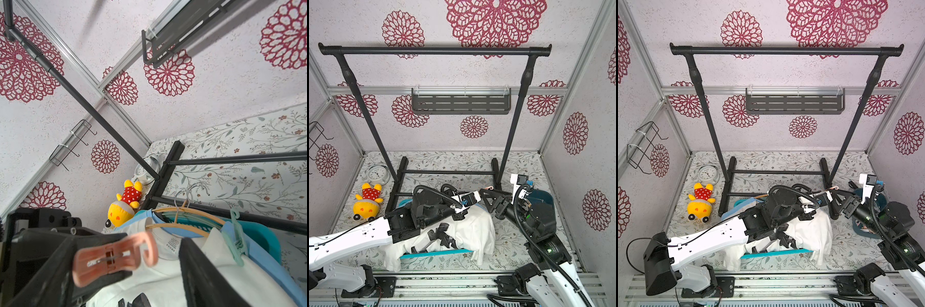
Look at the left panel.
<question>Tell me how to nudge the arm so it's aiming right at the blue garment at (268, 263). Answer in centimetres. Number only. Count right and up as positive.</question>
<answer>(+18, -13)</answer>
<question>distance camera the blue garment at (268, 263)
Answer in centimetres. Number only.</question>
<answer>22</answer>
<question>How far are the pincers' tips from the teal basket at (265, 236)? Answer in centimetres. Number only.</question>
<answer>28</answer>
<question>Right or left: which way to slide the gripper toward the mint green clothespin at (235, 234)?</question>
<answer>right</answer>
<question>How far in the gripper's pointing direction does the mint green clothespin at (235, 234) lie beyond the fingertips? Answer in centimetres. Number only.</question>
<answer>11</answer>
